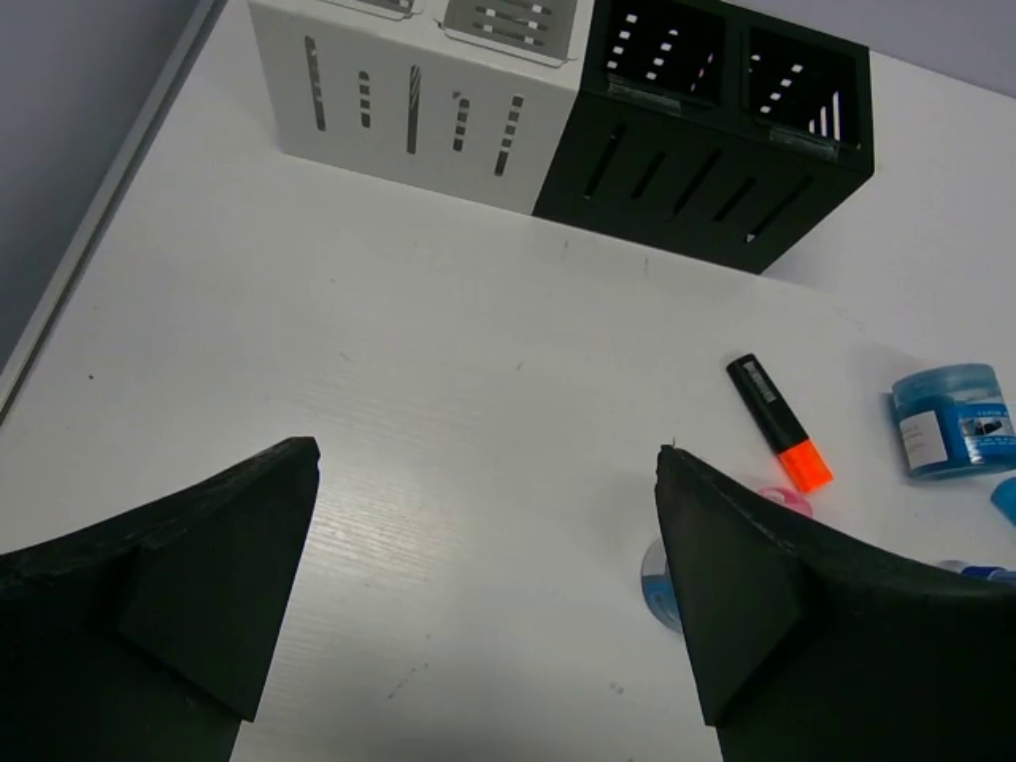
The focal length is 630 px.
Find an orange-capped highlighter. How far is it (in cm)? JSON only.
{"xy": [773, 416], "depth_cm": 43.8}
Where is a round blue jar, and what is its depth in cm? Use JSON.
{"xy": [954, 421], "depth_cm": 41.6}
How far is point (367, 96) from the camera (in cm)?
38.6
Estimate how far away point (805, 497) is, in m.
0.436
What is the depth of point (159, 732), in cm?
8.6
